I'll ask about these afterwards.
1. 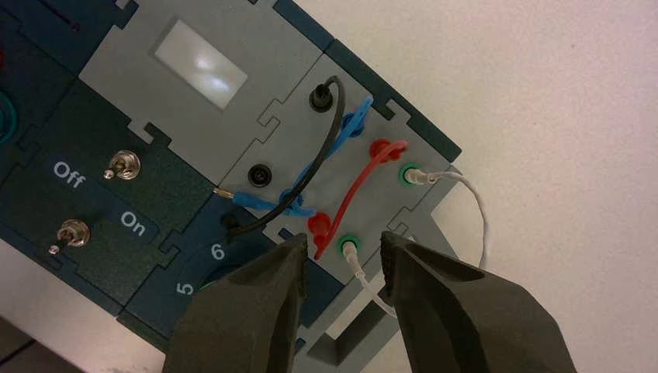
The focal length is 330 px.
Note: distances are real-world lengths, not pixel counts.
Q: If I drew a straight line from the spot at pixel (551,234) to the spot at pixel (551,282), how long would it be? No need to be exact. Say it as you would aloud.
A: Five centimetres.
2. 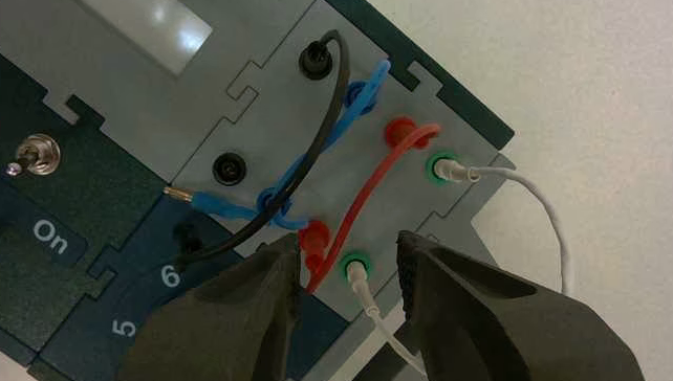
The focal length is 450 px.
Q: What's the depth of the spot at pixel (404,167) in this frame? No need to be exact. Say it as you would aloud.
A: Nineteen centimetres.
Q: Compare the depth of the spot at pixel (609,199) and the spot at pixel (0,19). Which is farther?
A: The spot at pixel (609,199).
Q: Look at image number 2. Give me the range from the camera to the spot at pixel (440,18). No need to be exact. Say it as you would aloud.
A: Twenty-six centimetres.
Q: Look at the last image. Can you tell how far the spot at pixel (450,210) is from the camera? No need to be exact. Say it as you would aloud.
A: Nineteen centimetres.
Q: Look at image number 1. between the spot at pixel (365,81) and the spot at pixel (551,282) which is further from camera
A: The spot at pixel (551,282).
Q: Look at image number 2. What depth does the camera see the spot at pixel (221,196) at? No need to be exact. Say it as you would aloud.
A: Eighteen centimetres.
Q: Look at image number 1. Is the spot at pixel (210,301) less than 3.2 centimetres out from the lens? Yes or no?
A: No.
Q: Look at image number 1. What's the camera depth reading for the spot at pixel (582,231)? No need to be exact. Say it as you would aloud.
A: Twenty-nine centimetres.
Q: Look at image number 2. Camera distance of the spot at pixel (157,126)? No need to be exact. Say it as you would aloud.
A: Eighteen centimetres.
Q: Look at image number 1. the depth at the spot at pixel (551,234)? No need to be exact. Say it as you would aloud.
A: Twenty-nine centimetres.
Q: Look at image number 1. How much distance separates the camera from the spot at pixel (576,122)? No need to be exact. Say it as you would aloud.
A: Twenty-eight centimetres.
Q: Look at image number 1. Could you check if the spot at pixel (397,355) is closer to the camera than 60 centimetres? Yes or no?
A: Yes.
